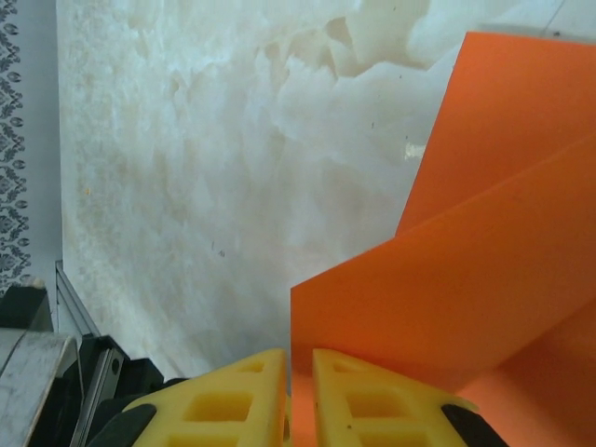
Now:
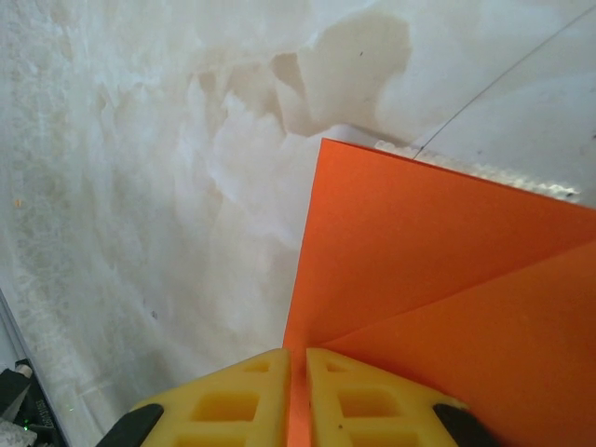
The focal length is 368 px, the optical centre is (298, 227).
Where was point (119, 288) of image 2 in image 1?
[189, 239]
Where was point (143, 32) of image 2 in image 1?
[215, 21]
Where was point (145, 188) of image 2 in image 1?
[215, 147]
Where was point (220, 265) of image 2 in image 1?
[282, 194]
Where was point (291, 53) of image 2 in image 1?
[340, 17]
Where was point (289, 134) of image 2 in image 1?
[340, 78]
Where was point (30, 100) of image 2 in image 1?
[104, 98]
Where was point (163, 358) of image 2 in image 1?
[230, 288]
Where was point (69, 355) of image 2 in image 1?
[137, 314]
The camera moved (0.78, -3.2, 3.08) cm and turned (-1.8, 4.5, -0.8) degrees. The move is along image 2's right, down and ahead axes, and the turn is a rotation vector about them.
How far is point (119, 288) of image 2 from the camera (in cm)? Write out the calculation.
Same point in image 1: (189, 239)
Lens distortion: small
Corrected for the turn = (189, 239) rotated by (1.8, -4.5, 0.8) degrees = (157, 226)
Parallax in y = 226 − 288 = -62 px
Pixels from centre = 226 − 227 = -1 px
Depth = (focal length × move down − pixels from centre × move ahead) ÷ parallax = (368 × (-3.2) − (-1) × 3.08) ÷ (-62) = (-1177.6 − (-3.08)) ÷ (-62) = -1174.52 ÷ (-62) = 18.9 cm
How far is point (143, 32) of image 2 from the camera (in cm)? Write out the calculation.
Same point in image 1: (215, 21)
Lens distortion: small
Corrected for the turn = (215, 21) rotated by (1.8, -4.5, 0.8) degrees = (185, 0)
Parallax in x = 185 − 143 = 42 px
Pixels from centre = 185 − 298 = -113 px
Depth = (focal length × move right − pixels from centre × move ahead) ÷ parallax = (368 × 0.78 − (-113) × 3.08) ÷ 42 = (287.04 − (-348.04)) ÷ 42 = 635.08 ÷ 42 = 15.1 cm
